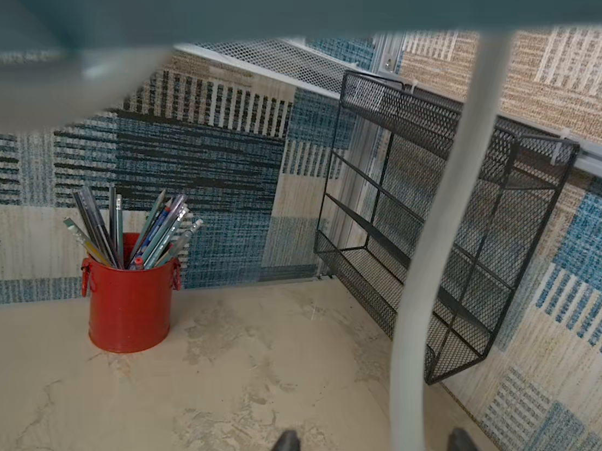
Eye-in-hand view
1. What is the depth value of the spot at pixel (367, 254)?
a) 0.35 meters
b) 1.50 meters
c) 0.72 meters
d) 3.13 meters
c
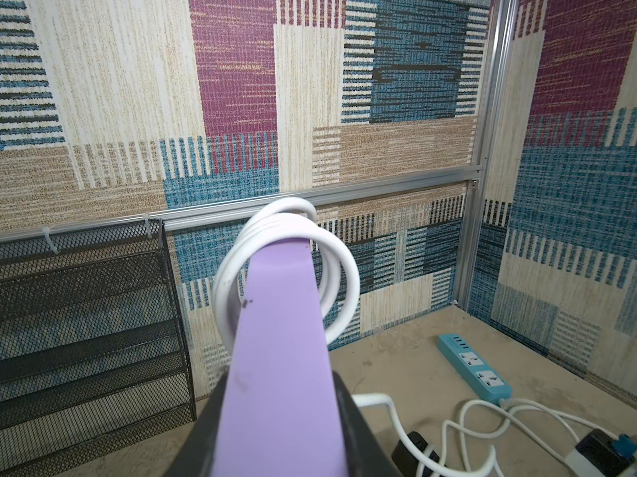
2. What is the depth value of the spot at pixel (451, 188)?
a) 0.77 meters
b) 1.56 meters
a
